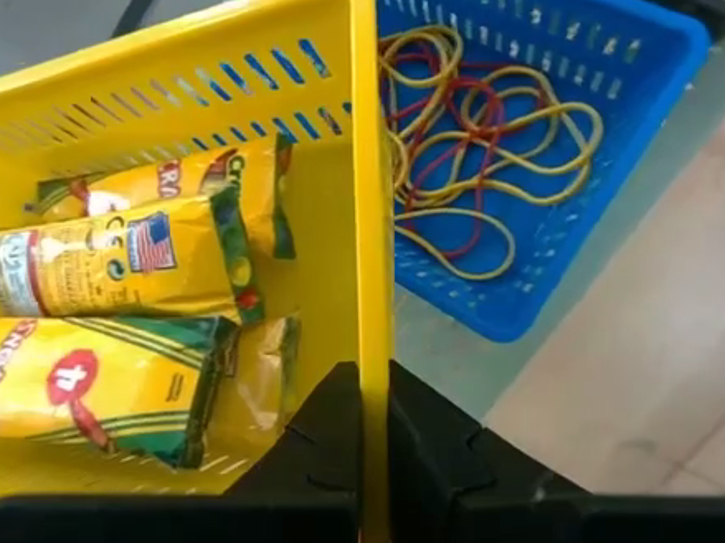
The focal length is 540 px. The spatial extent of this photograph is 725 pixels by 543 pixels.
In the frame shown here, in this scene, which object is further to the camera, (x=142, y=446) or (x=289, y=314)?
(x=289, y=314)

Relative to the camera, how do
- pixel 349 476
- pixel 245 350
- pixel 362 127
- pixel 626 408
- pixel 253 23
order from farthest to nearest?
pixel 626 408 > pixel 245 350 > pixel 253 23 > pixel 362 127 > pixel 349 476

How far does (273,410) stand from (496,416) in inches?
10.52

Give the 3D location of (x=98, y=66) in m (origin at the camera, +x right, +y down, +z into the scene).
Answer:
(-0.070, -0.054, 0.137)

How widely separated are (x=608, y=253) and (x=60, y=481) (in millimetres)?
337

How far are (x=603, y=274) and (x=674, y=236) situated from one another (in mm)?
47

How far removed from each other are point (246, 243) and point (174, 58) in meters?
0.051

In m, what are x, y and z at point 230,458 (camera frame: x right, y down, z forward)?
(-0.036, 0.051, 0.141)

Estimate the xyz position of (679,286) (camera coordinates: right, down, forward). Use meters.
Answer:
(0.197, 0.010, 0.349)

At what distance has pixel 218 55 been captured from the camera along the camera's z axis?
0.134 meters

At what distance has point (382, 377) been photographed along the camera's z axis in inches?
3.64

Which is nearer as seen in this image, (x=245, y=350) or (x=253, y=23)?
(x=253, y=23)

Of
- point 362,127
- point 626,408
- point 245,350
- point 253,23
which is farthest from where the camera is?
point 626,408

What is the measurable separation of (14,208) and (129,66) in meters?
0.079

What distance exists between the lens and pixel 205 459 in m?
0.140

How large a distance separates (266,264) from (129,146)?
62 millimetres

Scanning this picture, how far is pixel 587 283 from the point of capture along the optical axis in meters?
0.364

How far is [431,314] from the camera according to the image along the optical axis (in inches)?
15.45

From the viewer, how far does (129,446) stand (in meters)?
0.126

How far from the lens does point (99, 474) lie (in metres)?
0.141

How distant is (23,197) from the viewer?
0.590 ft

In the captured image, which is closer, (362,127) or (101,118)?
(362,127)

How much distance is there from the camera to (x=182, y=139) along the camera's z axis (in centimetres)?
16.6
